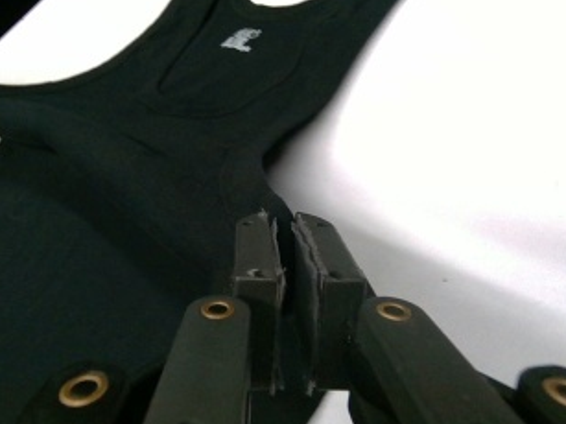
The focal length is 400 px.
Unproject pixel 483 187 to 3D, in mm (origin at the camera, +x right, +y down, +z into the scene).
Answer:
(86, -11, 184)

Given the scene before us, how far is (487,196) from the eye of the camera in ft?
0.59

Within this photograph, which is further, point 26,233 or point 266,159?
point 26,233

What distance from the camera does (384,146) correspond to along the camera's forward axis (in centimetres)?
21.2

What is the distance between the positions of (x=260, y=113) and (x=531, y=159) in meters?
0.14

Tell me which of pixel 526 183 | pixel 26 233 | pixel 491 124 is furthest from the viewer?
pixel 26 233

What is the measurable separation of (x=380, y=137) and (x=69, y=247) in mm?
196

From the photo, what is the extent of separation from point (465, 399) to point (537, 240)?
136 millimetres

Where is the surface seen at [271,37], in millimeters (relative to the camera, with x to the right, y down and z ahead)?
(-9, -126, 290)

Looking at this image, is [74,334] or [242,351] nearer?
[242,351]

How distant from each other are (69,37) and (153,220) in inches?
13.12

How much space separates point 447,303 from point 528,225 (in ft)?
0.15

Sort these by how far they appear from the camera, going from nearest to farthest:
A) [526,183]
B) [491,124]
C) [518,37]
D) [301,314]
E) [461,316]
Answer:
[301,314] < [461,316] < [526,183] < [491,124] < [518,37]

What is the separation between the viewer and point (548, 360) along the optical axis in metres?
0.14

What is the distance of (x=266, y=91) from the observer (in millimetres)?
256

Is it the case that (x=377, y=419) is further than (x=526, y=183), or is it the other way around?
(x=526, y=183)

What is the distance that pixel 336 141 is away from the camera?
0.22m

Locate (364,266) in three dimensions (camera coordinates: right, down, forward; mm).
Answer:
(35, 24, 180)

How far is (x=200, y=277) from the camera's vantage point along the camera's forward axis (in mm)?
197

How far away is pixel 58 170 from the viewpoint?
28.7cm

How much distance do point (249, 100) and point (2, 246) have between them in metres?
0.20

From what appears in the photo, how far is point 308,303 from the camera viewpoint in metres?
0.08

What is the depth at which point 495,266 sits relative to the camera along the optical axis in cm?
16.4
